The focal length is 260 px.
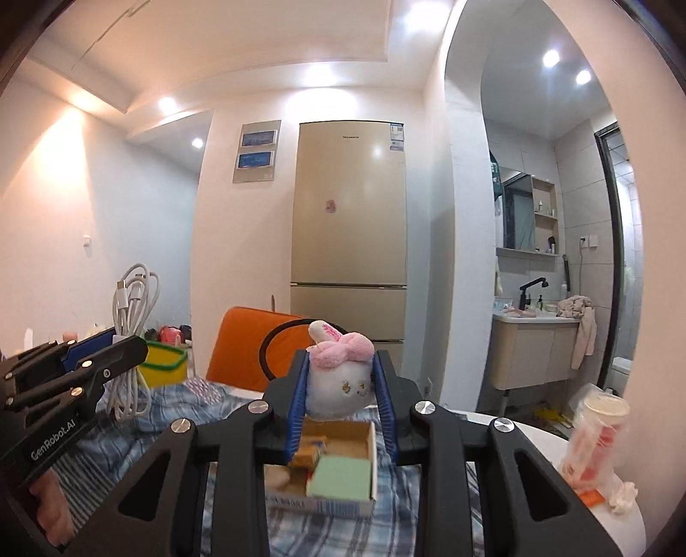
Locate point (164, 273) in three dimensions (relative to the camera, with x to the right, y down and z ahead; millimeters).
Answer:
(-2264, -201, 2789)

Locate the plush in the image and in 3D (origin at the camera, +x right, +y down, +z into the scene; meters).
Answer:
[341,381], at (-0.001, 0.040, 0.107)

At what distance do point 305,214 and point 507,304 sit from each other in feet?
4.784

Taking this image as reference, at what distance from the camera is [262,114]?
1.654 metres

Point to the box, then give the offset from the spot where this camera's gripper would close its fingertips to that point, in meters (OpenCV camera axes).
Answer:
(339, 501), offset (-0.005, 0.206, 0.098)

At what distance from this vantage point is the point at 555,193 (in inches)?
59.21

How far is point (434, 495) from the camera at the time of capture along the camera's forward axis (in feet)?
0.146

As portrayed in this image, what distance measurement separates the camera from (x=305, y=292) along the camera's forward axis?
118.6cm

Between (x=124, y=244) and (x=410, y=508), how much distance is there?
3257 millimetres

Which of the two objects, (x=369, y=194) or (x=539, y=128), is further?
(x=539, y=128)

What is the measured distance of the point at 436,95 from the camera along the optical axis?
49.77 inches

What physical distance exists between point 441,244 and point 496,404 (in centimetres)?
127.3

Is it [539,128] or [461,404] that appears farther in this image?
[539,128]

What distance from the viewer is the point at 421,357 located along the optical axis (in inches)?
66.74

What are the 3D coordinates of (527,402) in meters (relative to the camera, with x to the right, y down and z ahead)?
(1.508, 0.933, 1.612)

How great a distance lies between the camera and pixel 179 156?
2.517 meters

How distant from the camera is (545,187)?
1.521 m

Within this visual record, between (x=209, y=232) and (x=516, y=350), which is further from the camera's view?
(x=209, y=232)

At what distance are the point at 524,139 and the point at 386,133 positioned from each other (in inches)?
56.73
